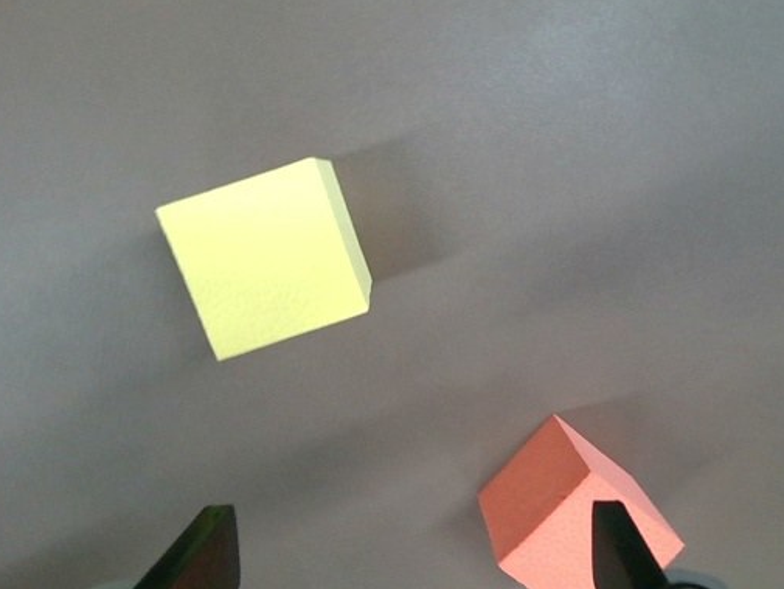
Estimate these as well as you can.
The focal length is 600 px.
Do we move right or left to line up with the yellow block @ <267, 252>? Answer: left
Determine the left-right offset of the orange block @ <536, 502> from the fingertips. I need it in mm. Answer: right 48 mm
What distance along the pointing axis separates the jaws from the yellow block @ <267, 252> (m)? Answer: roughly 0.066 m
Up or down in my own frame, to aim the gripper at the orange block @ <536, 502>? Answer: down
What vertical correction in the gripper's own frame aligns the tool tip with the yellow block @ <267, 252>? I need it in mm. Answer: up 68 mm
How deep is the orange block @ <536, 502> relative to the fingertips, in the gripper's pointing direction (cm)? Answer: roughly 10.1 cm
